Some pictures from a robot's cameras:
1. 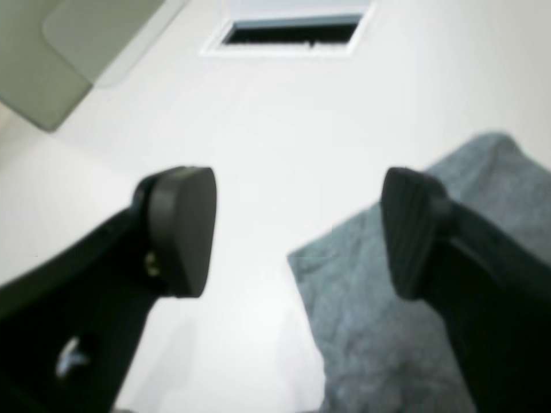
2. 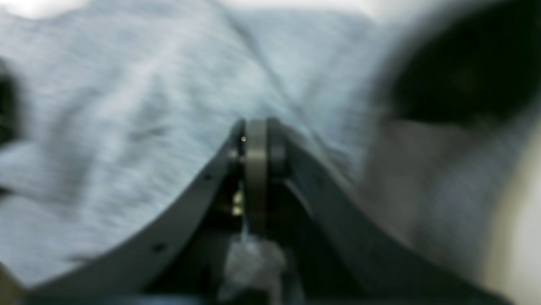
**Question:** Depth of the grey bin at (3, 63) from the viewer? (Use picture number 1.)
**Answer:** 18.0 inches.

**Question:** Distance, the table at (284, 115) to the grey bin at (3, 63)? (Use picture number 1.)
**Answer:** 16.7 inches.

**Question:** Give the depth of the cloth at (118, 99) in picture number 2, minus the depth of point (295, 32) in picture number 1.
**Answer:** -8.8 inches.

